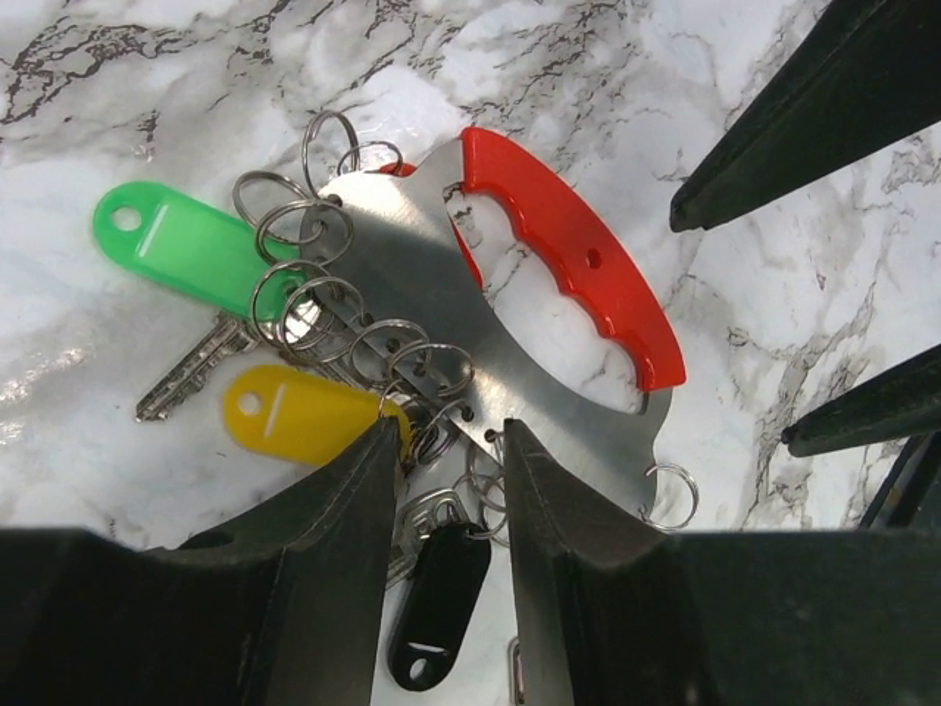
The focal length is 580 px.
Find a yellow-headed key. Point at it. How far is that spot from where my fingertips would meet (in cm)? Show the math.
Where the fingertips would meet: pixel (449, 432), depth: about 14.9 cm
Yellow-headed key: pixel (291, 415), depth: about 14.8 cm
Forward = object depth - fingertip depth = 14.8 - 14.9 = -0.1 cm
Right of the fingertips: about -4.0 cm
Down from the fingertips: about -0.5 cm
Distance = sqrt(forward^2 + right^2 + down^2) = sqrt((-0.1)^2 + (-4.0)^2 + (-0.5)^2) = 4.0 cm
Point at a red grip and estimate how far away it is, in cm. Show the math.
Pixel: (593, 271)
Edges: (466, 129), (685, 378)
Size in pixels = sqrt((685 - 466)^2 + (378 - 129)^2) = 332 px
Real size: about 11.7 cm
Depth = focal length * real size / size in pixels = 580 * 11.7 / 332 = 20.4 cm
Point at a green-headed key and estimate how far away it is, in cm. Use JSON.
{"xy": [165, 236], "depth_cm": 13.4}
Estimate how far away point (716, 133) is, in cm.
23.7
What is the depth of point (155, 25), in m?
0.14
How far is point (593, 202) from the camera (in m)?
0.20
